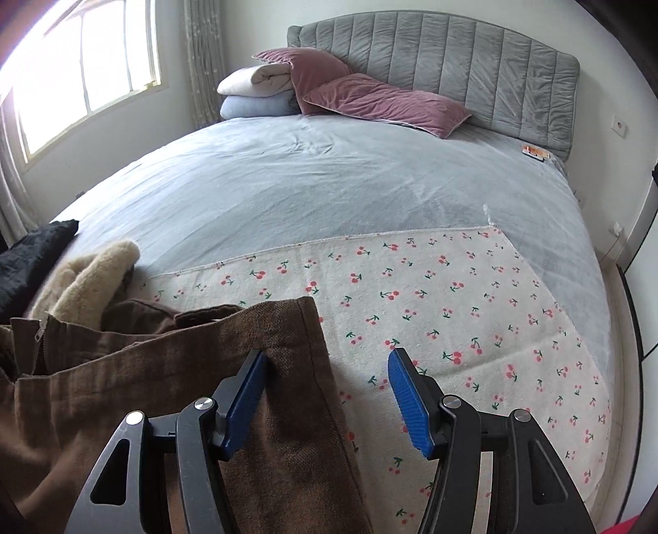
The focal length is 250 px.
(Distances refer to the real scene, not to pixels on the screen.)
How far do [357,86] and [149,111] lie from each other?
6.029 ft

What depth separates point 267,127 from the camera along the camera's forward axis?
0.862 metres

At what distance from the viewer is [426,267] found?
28.3cm

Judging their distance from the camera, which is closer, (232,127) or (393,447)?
(393,447)

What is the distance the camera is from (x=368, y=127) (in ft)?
2.548

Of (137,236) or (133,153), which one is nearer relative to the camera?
(137,236)

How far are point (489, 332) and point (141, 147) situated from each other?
2540mm

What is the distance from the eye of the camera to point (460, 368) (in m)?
0.195

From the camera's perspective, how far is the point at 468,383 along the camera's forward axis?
0.185m

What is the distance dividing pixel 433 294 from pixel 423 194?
9.43 inches

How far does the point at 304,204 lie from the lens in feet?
1.262

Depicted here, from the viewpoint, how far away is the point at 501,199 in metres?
0.411

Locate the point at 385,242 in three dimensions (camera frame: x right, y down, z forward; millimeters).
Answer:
(71, -56, 314)

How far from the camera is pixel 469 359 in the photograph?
0.200 m

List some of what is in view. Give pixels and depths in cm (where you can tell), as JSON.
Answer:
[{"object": "sheet", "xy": [452, 296], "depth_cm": 25.1}, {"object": "grey bedspread", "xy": [309, 176], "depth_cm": 46.5}, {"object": "grey headboard", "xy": [452, 54]}, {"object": "coat", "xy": [144, 390], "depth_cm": 11.9}]

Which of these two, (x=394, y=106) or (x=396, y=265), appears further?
(x=394, y=106)

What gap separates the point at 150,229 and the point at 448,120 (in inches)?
40.62

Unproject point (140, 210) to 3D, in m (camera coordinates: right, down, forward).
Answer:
(-0.432, -0.176, 0.439)
